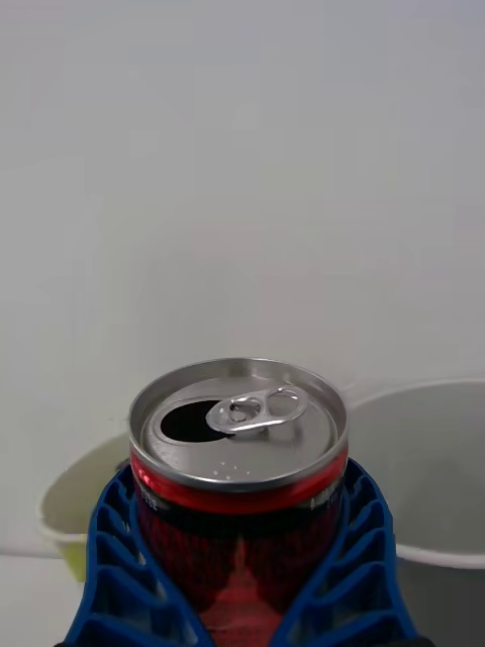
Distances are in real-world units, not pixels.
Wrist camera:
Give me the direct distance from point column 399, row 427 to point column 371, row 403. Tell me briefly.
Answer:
Straight line: 3.5 cm.
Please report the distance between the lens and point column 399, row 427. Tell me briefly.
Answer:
About 37.0 cm.
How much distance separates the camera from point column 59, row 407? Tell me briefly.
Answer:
The camera is 52.9 cm from point column 59, row 407.
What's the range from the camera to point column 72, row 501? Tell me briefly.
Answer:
Around 36.5 cm.
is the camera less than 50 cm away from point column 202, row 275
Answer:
yes
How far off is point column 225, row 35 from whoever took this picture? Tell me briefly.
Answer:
Somewhere near 32.7 cm.
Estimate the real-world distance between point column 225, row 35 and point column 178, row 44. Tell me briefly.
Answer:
Roughly 4.4 cm in a straight line.
